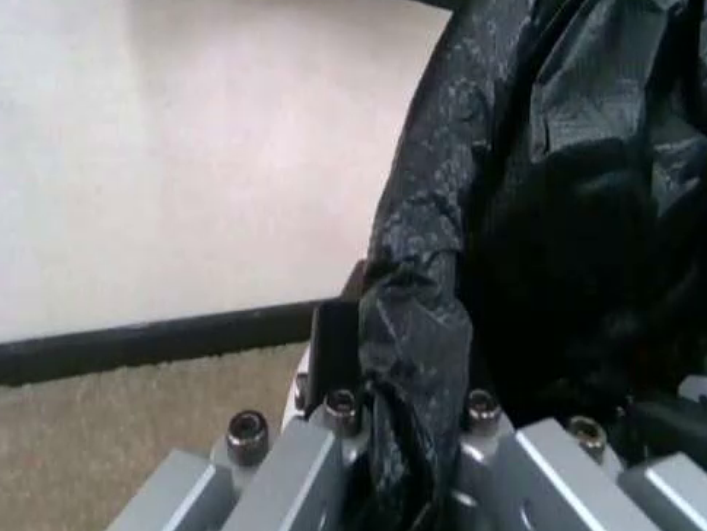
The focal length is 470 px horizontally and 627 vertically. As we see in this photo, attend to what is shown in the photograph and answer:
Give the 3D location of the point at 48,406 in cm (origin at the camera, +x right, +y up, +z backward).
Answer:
(-32.8, -11.3, -49.0)

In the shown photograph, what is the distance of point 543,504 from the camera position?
7.4 centimetres

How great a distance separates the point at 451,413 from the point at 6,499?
513mm

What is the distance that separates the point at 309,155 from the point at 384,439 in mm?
393

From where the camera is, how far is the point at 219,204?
46.2 cm

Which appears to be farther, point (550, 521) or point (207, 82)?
point (207, 82)

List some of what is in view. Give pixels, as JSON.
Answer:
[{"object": "garbage bag", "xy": [577, 156]}]

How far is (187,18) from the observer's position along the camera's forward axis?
0.36m

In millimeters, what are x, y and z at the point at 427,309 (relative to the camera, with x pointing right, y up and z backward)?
(15, -7, -95)

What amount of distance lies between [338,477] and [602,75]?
107 mm

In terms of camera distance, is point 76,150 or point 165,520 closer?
point 165,520

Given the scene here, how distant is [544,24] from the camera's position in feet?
0.39

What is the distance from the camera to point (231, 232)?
0.49 meters

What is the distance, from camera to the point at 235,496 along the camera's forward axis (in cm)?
8.4

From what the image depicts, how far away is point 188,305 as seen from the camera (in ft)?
1.72

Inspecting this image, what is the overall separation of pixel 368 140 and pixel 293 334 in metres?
0.23

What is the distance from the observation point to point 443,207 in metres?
0.10
